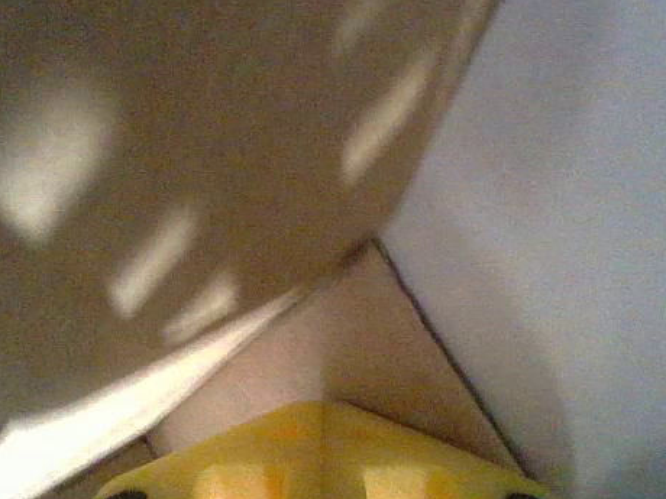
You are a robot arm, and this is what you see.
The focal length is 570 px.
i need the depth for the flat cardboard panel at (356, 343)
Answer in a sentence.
The camera is separated from the flat cardboard panel at (356, 343) by 9.4 cm.
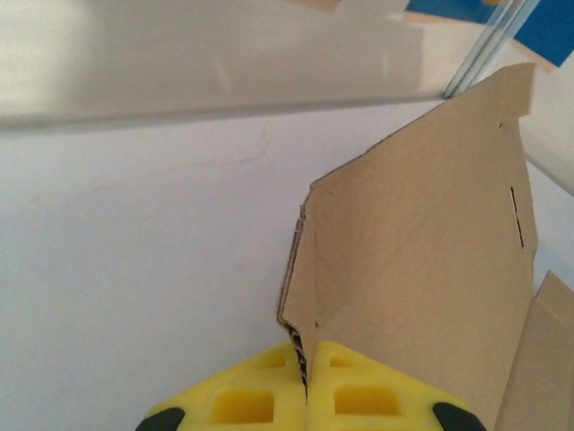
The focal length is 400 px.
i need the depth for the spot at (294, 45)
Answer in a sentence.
The camera is separated from the spot at (294, 45) by 46.8 cm.
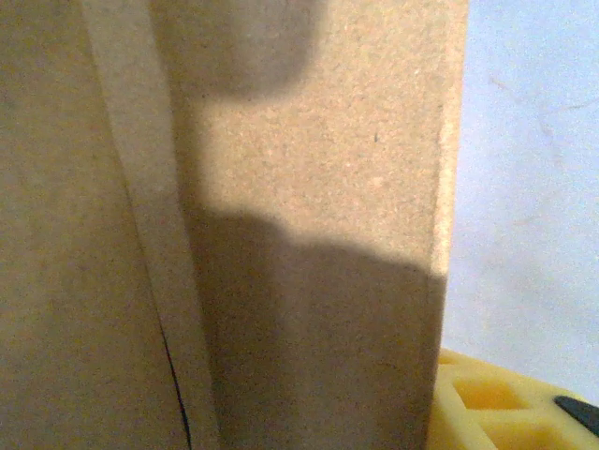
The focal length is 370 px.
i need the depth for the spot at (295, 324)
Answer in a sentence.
The camera is separated from the spot at (295, 324) by 6.3 cm.
